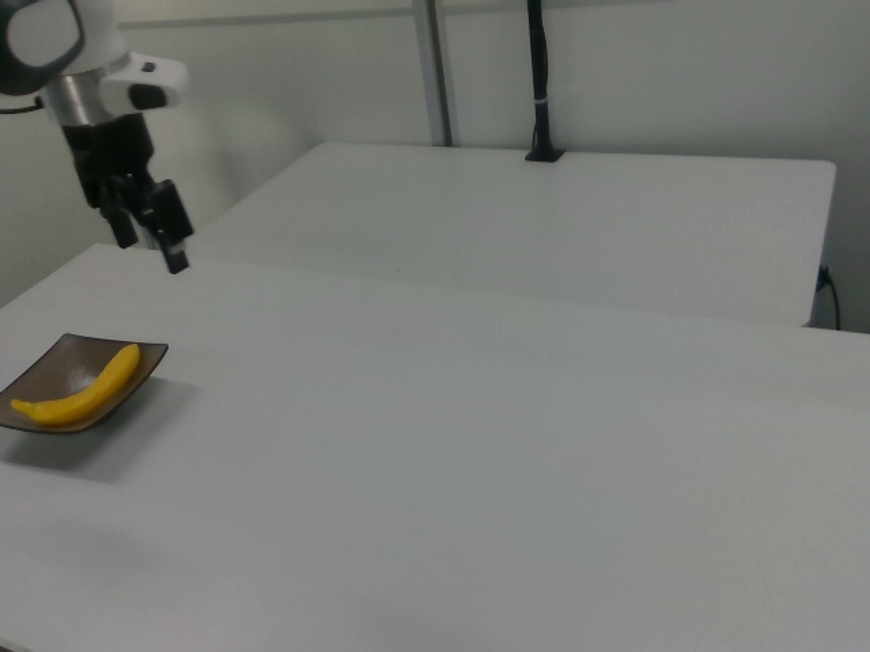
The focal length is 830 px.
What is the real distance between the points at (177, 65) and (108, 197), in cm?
15.7
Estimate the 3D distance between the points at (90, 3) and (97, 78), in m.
0.062
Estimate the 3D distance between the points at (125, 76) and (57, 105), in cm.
6.6
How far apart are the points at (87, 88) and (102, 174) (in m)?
0.086
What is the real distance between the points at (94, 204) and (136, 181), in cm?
11.4
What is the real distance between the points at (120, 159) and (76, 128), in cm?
4.9
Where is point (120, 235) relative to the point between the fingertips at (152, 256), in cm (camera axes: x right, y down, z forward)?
-3.9, -2.3, 1.0
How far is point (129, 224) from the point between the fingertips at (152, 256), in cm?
4.9
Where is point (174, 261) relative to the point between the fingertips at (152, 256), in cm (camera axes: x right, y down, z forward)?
3.8, 0.9, -4.5
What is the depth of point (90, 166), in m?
0.782
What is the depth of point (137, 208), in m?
0.817
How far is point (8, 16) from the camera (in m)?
0.619
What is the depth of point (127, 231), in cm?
90.2
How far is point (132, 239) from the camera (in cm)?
91.0
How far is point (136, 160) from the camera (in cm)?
79.2
